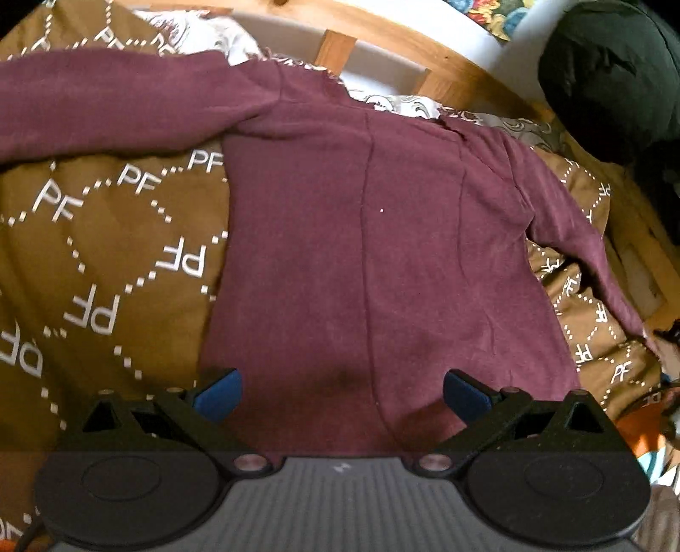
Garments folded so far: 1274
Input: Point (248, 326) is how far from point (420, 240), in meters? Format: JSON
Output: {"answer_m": 0.188}
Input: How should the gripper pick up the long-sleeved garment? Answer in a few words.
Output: Pinch a fold of fabric gently.
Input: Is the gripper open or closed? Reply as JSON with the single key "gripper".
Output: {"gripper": "open"}
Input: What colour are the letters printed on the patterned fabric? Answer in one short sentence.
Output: The letters are white.
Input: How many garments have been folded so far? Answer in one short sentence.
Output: So far, 1274 garments have been folded.
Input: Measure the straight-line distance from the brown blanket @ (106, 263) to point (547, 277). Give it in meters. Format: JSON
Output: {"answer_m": 0.456}
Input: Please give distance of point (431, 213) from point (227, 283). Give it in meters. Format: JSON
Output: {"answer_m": 0.226}
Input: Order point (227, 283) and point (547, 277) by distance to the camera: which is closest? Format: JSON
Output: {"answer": "point (227, 283)"}
